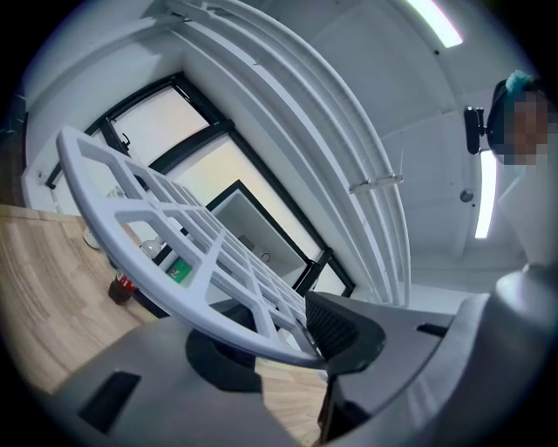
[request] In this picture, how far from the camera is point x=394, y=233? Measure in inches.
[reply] ~40.0 inches
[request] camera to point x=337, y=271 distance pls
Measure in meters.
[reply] ~1.592 meters
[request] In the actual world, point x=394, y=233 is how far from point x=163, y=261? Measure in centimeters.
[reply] ~157.1 centimeters
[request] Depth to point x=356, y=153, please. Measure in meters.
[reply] ~0.798 meters
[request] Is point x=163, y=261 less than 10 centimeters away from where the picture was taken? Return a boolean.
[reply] false
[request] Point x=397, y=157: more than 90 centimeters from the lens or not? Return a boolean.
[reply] true
